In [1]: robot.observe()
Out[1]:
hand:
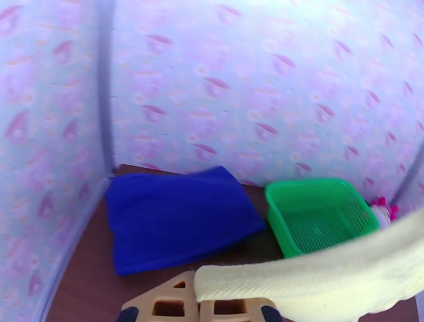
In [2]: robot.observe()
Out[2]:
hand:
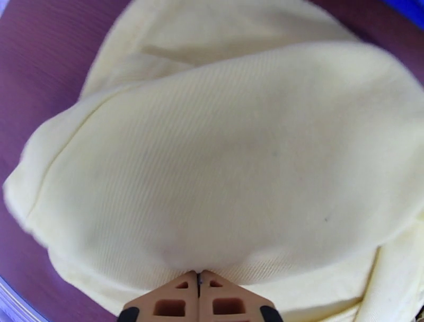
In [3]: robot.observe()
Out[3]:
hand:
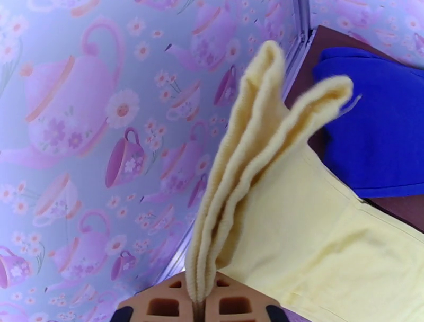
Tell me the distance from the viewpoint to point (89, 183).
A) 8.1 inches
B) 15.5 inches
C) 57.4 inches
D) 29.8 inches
A)
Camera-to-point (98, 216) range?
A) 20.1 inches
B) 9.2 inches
B)
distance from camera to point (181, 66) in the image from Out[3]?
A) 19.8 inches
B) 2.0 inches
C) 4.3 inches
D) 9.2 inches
D)
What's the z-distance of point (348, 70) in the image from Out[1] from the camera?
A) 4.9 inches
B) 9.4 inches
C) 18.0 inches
C)
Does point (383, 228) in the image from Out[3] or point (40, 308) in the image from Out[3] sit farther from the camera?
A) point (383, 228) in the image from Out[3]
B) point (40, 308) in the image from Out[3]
A)
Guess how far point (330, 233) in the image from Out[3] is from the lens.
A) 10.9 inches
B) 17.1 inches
A)
